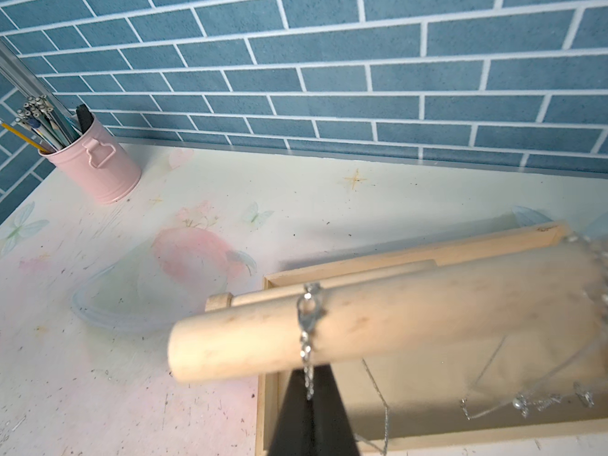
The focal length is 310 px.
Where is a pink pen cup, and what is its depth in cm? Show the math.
Pixel: (95, 162)
Opposite edges: (73, 142), (123, 196)
Span in pixels = √((123 - 73)² + (196 - 142)²) = 74 px
Physical span ≈ 11.3 cm
Distance from the camera = focal length × physical span / span in pixels = 310 × 11.3 / 74 = 47.3 cm
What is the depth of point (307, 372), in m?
0.085
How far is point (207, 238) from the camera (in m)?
0.446
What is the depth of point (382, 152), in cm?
47.6
